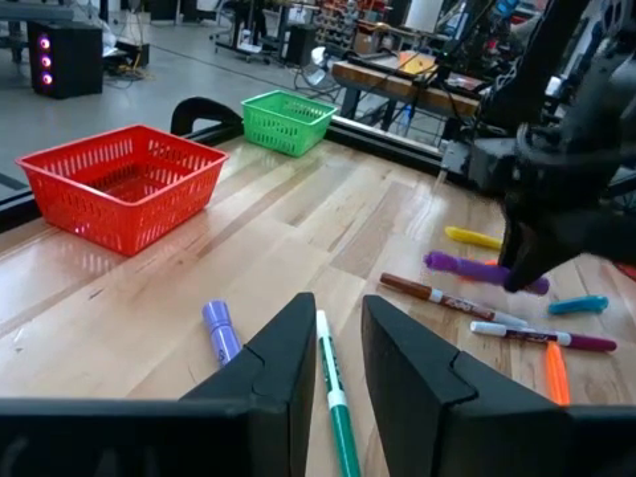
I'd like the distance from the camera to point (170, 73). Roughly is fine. 463 centimeters
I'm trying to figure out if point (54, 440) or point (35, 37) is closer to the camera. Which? point (54, 440)
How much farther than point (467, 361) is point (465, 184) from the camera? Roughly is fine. 65 centimeters
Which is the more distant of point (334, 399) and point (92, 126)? point (92, 126)
